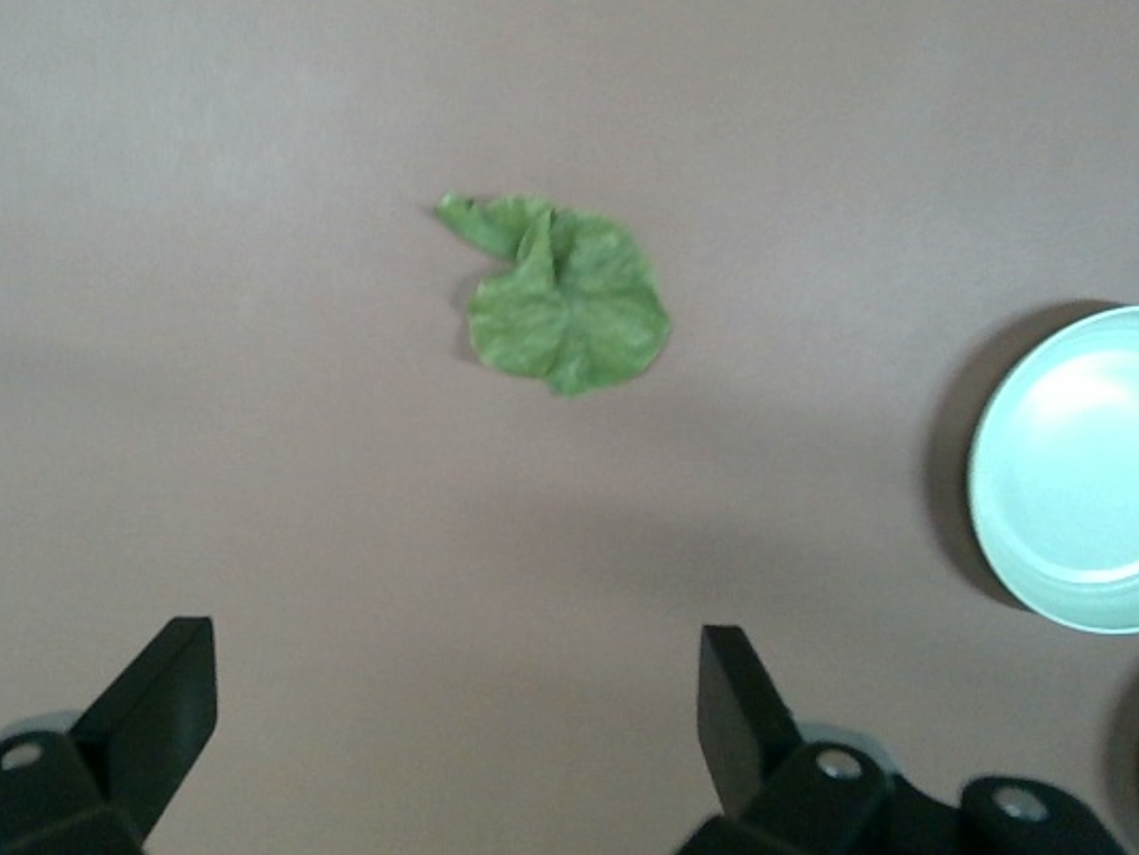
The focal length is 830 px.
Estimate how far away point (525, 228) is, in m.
0.461
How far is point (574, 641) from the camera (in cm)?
50.4
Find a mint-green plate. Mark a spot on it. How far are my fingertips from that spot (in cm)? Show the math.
Where the fingertips would meet: at (458, 665), depth: about 16.4 cm
Mint-green plate: at (1078, 449), depth: about 49.8 cm
Ahead = object depth - fingertip depth = 49.8 - 16.4 = 33.4 cm
Right of the fingertips: about 35.7 cm
Down from the fingertips: about -0.4 cm
Distance = sqrt(ahead^2 + right^2 + down^2) = sqrt(33.4^2 + 35.7^2 + (-0.4)^2) = 48.9 cm
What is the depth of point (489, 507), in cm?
49.0
